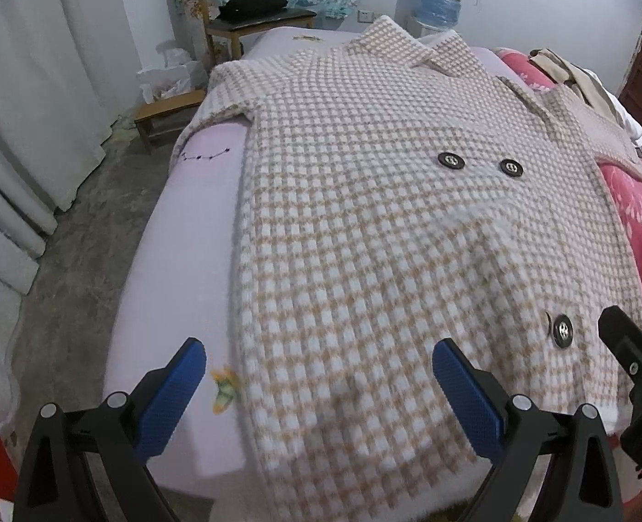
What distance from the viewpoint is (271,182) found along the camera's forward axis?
0.226 m

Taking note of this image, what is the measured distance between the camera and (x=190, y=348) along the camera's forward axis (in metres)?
0.094

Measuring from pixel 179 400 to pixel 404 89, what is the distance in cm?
42.3

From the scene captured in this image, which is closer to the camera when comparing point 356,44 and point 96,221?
point 356,44

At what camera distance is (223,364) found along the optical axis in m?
0.171

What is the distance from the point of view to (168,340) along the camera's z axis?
7.00 inches

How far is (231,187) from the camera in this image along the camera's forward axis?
9.65 inches

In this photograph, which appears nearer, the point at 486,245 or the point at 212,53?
the point at 486,245

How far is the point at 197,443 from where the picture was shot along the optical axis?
0.144m

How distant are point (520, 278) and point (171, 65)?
1818 mm

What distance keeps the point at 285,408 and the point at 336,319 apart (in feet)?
0.209

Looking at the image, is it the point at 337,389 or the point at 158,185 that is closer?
the point at 337,389

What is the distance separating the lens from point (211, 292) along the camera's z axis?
0.640ft

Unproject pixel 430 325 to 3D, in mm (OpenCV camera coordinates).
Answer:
(69, 41, 166)

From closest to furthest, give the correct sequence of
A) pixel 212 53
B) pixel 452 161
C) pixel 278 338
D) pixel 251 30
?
pixel 278 338 → pixel 452 161 → pixel 251 30 → pixel 212 53

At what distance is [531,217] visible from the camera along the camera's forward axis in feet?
0.704

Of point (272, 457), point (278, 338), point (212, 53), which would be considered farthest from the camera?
point (212, 53)

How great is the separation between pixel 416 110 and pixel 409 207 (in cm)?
17.6

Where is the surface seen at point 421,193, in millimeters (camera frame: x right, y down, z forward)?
(85, -57, 225)

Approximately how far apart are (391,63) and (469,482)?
53.5 centimetres

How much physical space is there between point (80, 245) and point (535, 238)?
49.68 inches

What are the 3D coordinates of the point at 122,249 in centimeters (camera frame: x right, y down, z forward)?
(-67.4, -4.1, 78.9)

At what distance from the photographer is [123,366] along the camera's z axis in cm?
16.8
